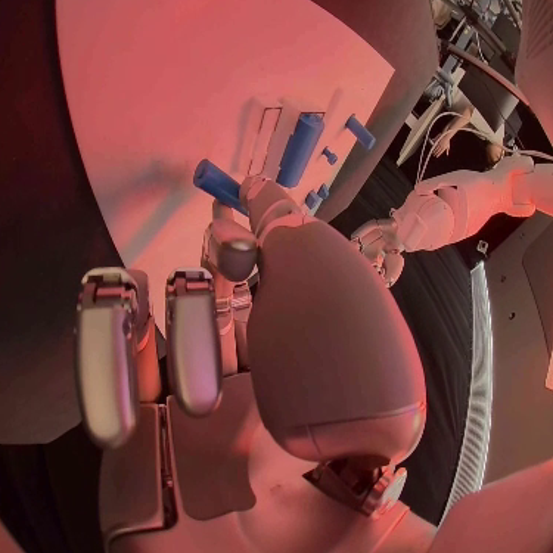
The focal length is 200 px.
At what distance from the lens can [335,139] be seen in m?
0.244

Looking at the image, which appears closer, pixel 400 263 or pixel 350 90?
pixel 350 90

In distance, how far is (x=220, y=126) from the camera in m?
0.114

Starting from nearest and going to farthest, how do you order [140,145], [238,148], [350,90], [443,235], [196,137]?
1. [140,145]
2. [196,137]
3. [238,148]
4. [350,90]
5. [443,235]

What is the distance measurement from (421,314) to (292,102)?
1.516m

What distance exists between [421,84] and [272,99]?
22.33 inches

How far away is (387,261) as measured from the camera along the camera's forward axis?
0.370m

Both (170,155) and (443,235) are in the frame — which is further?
(443,235)

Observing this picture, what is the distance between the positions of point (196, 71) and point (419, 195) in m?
0.398

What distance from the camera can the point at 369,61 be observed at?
163 mm

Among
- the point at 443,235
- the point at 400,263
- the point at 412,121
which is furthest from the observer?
the point at 412,121

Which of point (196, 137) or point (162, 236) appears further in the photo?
point (162, 236)

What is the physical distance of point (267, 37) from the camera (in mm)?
85

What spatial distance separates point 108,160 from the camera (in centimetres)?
7.2

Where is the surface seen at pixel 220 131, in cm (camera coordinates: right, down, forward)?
(-3.8, -7.9, 11.8)

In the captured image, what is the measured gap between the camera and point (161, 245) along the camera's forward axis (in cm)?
15.2

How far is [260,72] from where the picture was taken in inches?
4.05

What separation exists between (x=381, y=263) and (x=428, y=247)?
0.326 feet

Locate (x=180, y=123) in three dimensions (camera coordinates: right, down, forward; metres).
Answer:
(-0.055, -0.070, 0.092)

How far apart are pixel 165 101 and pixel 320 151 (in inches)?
8.10

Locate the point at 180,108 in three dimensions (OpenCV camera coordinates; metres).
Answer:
(-0.053, -0.074, 0.086)

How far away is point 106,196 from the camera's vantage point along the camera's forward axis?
0.084 meters

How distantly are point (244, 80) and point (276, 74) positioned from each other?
0.029 meters
